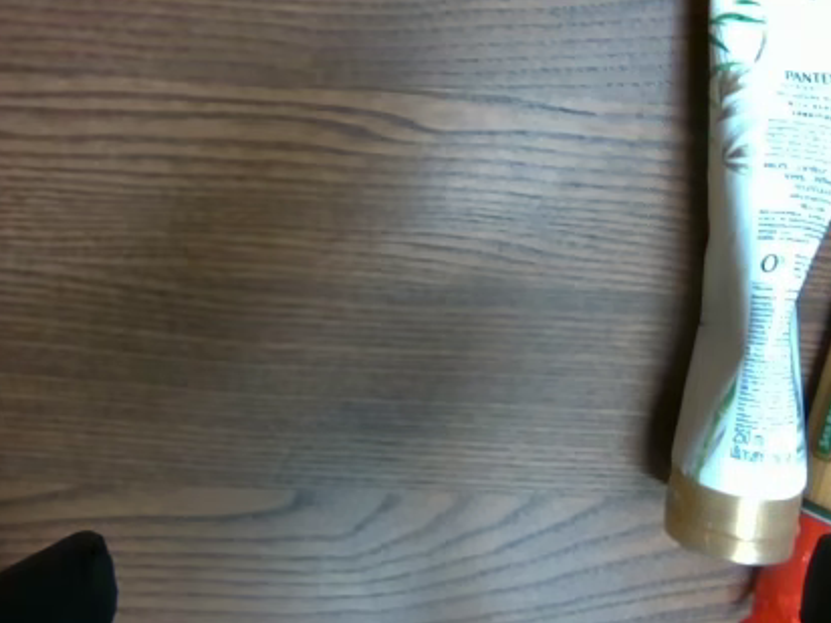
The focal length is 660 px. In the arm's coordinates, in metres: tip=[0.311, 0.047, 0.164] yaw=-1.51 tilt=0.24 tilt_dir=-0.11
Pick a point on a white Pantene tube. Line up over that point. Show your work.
White Pantene tube: at (805, 31)
Where the gripper would land: (428, 329)
Offset right in the image ≈ 0.126 m
Offset up in the image ≈ 0.110 m
Image right, in the arm's axes = (cos(yaw), sin(yaw)) = (cos(-1.51), sin(-1.51)) = (0.061, -0.998)
Image up, in the arm's axes = (-sin(yaw), cos(yaw)) = (0.998, 0.061)
Move = offset right × image right + offset up × image up = 0.126 × (0.061, -0.998) + 0.110 × (0.998, 0.061) = (0.117, -0.119) m
New position = tip + move = (0.311, 0.047) + (0.117, -0.119) = (0.428, -0.072) m
Distance to move = √(0.117² + (-0.119)²) = 0.167 m
Lined up already (within 0.02 m)? 0.167 ≥ 0.02, so no
